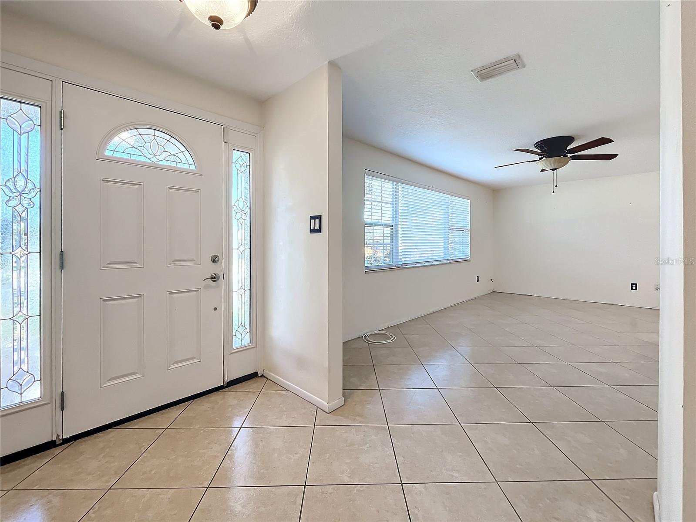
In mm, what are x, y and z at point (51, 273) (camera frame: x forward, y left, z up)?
(1656, 1725, -71)

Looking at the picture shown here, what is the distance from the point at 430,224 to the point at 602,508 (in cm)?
409

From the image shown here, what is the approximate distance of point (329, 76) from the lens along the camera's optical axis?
6.55 feet

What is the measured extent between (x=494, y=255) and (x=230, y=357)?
653 centimetres

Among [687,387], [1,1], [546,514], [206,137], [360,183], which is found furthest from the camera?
[360,183]

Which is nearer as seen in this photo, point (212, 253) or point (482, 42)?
point (482, 42)

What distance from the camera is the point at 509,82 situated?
7.43 ft

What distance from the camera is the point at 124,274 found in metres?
1.90

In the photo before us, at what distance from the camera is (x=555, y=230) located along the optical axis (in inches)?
238

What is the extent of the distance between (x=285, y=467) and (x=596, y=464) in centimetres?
168

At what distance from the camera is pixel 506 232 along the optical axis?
22.0ft

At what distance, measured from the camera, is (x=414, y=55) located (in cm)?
194

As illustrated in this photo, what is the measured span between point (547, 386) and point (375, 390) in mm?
1450

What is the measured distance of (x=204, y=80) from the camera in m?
2.20

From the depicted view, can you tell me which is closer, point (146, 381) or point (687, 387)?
point (687, 387)

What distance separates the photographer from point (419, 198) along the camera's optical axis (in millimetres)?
4699

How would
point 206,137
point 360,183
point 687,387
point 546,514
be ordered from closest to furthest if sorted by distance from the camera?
point 687,387
point 546,514
point 206,137
point 360,183

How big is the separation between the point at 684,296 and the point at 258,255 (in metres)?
2.49

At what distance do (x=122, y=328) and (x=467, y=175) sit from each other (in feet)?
18.3

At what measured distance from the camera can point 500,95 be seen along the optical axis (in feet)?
8.16

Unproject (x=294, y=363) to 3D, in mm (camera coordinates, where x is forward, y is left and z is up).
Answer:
(2312, 434, -830)

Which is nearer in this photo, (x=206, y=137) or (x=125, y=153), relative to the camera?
(x=125, y=153)

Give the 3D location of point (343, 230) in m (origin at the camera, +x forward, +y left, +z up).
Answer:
(3.50, 0.05, 0.37)
